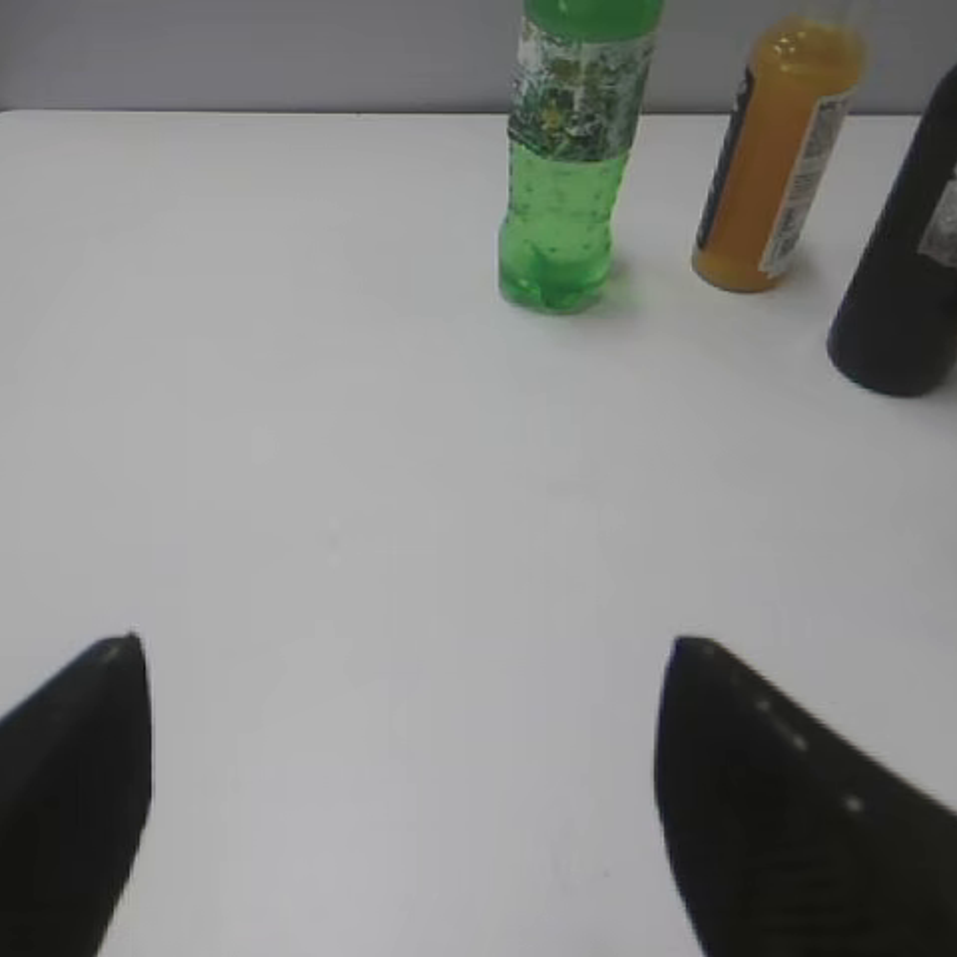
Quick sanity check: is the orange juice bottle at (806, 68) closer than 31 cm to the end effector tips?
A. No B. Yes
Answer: A
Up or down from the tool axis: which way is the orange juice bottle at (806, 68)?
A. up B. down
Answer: A
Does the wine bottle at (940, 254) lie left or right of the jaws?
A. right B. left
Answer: A
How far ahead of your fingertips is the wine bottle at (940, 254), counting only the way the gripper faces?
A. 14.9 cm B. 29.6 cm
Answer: B
